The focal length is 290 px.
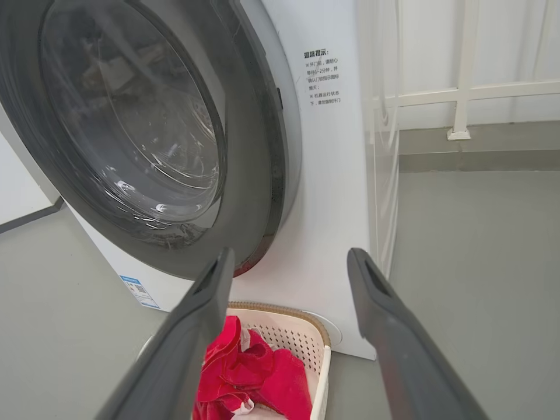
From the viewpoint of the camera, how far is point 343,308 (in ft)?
1.443

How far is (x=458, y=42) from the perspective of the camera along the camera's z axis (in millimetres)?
917

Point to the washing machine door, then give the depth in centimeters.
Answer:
(141,128), 47.2 centimeters

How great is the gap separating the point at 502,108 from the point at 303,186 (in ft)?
3.705

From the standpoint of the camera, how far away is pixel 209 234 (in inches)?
15.83

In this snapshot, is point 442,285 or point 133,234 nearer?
point 133,234

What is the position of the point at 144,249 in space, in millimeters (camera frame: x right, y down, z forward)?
(-234, 70, 495)

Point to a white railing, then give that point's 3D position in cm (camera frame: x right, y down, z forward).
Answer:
(492, 91), at (71.2, -39.7, 93.2)

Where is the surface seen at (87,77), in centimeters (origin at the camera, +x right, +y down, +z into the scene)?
(-28.7, -19.8, 41.8)

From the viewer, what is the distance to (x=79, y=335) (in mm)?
741

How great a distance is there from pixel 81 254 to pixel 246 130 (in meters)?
1.129

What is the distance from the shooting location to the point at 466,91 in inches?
37.19

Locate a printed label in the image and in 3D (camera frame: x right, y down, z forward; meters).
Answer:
(325, 76), at (0.043, -0.124, 0.263)

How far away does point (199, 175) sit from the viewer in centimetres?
46.8

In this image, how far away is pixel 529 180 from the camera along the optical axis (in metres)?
0.869

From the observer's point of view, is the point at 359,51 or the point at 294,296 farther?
the point at 294,296

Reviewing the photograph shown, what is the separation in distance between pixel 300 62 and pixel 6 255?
1.555 metres

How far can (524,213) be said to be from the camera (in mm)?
746

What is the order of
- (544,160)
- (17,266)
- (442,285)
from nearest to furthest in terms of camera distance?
1. (442,285)
2. (544,160)
3. (17,266)

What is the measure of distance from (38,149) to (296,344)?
0.533m
